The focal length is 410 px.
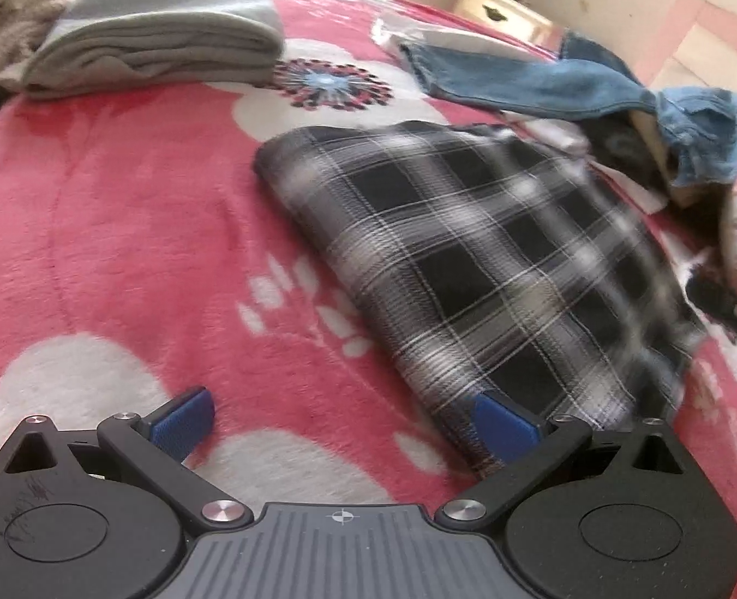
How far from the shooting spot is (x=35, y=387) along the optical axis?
0.376 feet

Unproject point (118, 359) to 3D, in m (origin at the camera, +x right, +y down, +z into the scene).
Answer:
(-0.095, 0.023, 0.135)

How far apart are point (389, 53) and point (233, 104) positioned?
25.0 centimetres

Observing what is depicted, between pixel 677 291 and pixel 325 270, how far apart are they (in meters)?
0.257

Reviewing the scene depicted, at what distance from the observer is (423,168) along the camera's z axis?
207mm

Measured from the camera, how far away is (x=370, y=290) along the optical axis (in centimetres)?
16.7

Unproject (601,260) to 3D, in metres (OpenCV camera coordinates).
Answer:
(0.138, -0.023, 0.214)

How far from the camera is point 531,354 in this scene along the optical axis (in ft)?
0.541

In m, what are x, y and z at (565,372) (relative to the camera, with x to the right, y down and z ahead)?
(0.087, 0.032, 0.165)

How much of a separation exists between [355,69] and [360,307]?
29.8cm

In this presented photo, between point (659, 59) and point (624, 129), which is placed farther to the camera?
point (659, 59)

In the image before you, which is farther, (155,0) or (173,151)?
(155,0)

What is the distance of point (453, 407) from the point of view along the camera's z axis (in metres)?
0.147

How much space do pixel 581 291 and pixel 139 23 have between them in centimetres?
34.8

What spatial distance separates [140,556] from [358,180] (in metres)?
0.174

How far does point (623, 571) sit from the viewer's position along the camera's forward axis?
0.136 ft

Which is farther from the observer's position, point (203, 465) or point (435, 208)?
point (435, 208)

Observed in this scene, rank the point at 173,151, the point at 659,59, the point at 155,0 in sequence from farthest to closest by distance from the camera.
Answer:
the point at 659,59 > the point at 155,0 > the point at 173,151

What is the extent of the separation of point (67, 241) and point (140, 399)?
0.091 metres

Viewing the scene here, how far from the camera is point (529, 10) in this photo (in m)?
1.051

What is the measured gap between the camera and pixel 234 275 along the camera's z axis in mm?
174

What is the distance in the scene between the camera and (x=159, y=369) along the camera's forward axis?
0.139 meters

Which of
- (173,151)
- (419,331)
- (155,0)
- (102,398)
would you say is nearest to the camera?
(102,398)
